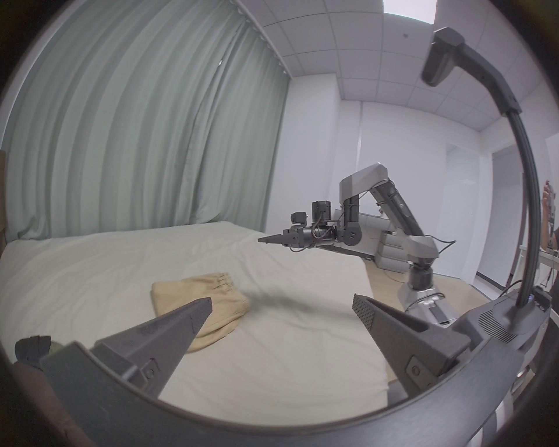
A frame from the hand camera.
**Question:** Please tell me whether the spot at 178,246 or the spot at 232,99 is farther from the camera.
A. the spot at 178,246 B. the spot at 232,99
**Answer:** B

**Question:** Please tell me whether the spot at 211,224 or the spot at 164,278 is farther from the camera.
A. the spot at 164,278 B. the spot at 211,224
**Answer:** B

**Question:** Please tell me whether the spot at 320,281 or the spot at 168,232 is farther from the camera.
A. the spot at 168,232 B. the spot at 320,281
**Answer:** A

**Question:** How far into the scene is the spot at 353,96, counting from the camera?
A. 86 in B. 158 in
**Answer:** A

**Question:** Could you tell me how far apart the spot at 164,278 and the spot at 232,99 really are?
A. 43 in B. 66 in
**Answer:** B

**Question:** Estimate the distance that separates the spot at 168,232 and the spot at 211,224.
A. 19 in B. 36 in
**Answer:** A

